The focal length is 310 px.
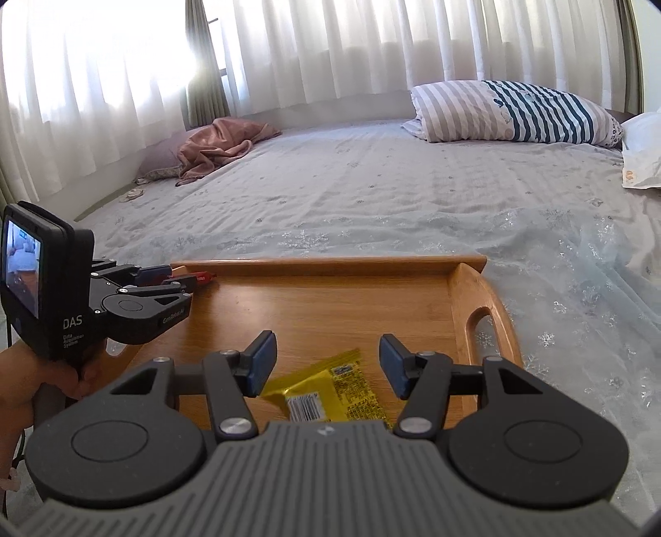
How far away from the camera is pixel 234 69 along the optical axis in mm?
1361

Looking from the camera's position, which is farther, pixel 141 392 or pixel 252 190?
pixel 252 190

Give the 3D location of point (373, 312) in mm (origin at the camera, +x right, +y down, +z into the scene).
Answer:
(40, 42, 265)

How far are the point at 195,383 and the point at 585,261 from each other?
0.349 meters

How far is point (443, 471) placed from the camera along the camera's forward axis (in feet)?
0.141

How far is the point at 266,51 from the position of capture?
1299mm

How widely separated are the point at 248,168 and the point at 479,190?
0.664 metres

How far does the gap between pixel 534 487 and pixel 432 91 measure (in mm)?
1178

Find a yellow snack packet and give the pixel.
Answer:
(330, 392)

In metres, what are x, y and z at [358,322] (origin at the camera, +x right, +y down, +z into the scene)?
(0.026, 0.050, 0.257)

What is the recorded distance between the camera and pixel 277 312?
0.285 metres

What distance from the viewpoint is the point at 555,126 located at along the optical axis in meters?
0.787

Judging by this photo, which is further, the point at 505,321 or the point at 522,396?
the point at 505,321

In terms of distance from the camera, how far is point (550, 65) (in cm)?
93.4

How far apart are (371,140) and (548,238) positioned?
2.589 ft

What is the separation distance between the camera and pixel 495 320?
195mm

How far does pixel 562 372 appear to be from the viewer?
17.2cm

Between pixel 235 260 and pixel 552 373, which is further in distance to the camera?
pixel 235 260
